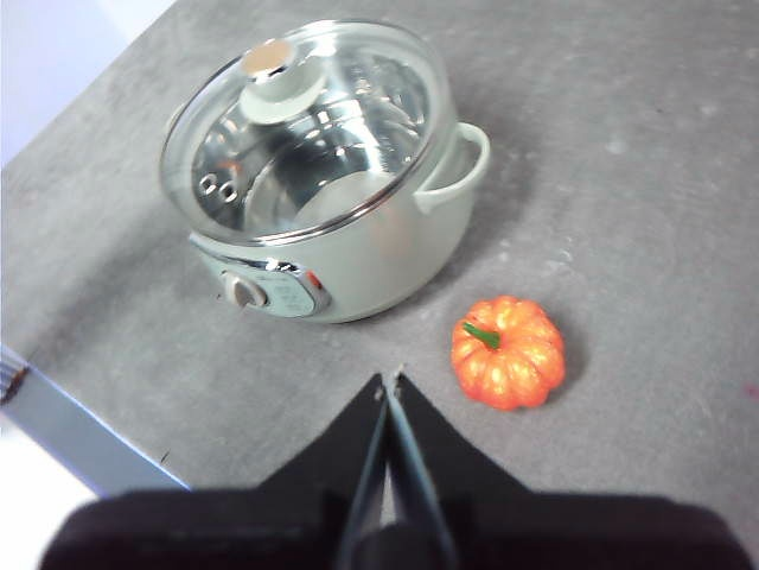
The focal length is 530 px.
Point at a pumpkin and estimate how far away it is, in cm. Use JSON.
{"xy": [506, 353], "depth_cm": 36.6}
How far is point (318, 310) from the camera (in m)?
0.418
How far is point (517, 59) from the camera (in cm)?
59.8
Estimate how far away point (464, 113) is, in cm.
57.6
